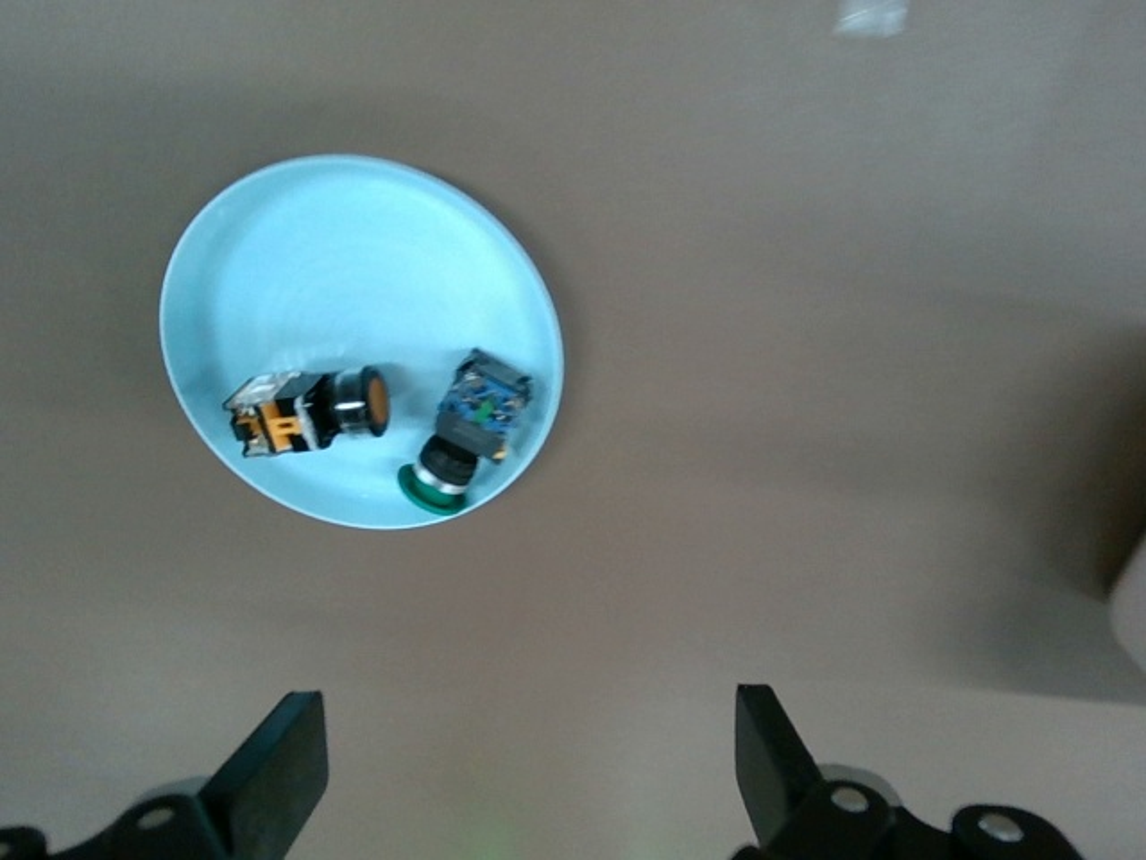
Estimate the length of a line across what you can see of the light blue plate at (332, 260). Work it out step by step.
Real size ≈ 18.8 cm
Edges: (217, 198), (506, 487)
Apparent size = √((506 - 217)² + (487 - 198)²) = 409 px
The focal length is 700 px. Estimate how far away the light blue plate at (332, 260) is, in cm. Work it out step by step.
Depth = focal length · real size / apparent size = 700 · 18.8 / 409 = 32.2 cm
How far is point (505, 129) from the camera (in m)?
0.30
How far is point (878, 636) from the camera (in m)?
0.44
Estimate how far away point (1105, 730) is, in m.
0.48
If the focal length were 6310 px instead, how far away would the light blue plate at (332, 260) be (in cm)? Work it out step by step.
Depth = focal length · real size / apparent size = 6310 · 18.8 / 409 = 290.0 cm
